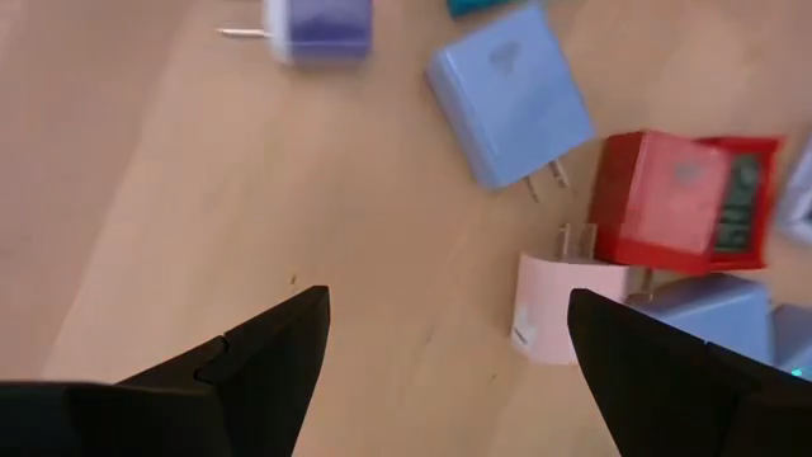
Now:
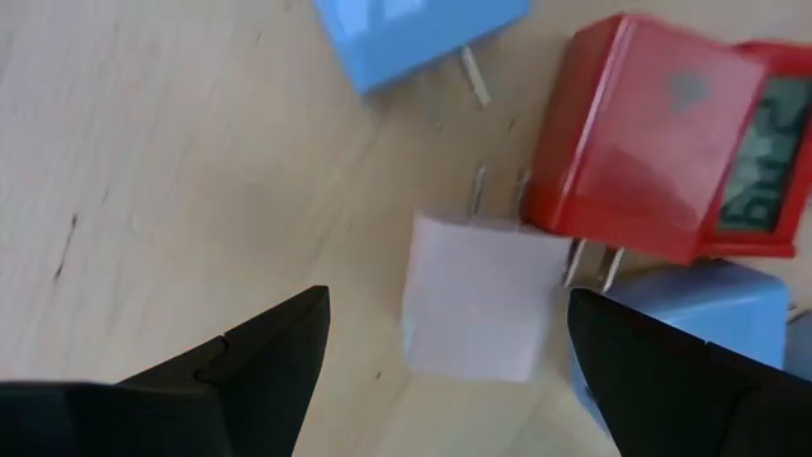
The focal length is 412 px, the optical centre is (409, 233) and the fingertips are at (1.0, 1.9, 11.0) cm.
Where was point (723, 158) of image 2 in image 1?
[713, 210]
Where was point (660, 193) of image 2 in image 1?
[678, 234]
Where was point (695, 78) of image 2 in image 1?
[692, 164]
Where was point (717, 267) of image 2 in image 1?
[717, 278]
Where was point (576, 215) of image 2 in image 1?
[628, 251]
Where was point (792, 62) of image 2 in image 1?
[746, 146]
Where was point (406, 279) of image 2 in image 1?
[512, 302]
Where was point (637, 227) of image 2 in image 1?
[667, 256]
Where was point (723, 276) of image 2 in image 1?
[722, 284]
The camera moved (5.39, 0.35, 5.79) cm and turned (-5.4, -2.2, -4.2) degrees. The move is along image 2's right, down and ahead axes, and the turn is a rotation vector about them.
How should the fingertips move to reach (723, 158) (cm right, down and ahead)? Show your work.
In image 1: (713, 210)
Lens distortion: small
With the camera's turn undone = (713, 210) rotated by (5.4, 2.2, 4.2) degrees = (743, 193)
Disparity in y = 193 - 158 = 35 px
Pixels from centre = 193 - 233 = -40 px
Depth = (focal length · move down - pixels from centre · move ahead) / disparity = (412 · 0.35 - (-40) · 5.79) / 35 = (144.2 - (-231.6)) / 35 = 375.8 / 35 = 10.7 cm
Right of the camera ≈ 8.3 cm
Down from the camera ≈ -2.0 cm
From the fingertips = (right, down, depth) - fingertips = (8.3, -2.0, 10.7) - (1.0, 1.9, 11.0) = (7.3, -3.9, -0.3) cm
Between the fingers? no
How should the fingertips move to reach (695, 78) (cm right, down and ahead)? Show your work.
In image 1: (692, 164)
Lens distortion: small
With the camera's turn undone = (692, 164) rotated by (5.4, 2.2, 4.2) degrees = (728, 144)
Disparity in y = 144 - 78 = 66 px
Pixels from centre = 144 - 233 = -89 px
Depth = (focal length · move down - pixels from centre · move ahead) / disparity = (412 · 0.35 - (-89) · 5.79) / 66 = (144.2 - (-515.31)) / 66 = 659.51 / 66 = 10.0 cm
Right of the camera = (x - centre x) · depth / focal length = (695 - 409) · 10.0 / 412 = 6.9 cm
Down from the camera = (y - centre y) · depth / focal length = (78 - 233) · 10.0 / 412 = -3.8 cm
From the fingertips = (right, down, depth) - fingertips = (6.9, -3.8, 10.0) - (1.0, 1.9, 11.0) = (5.9, -5.7, -1.0) cm
Between the fingers? no
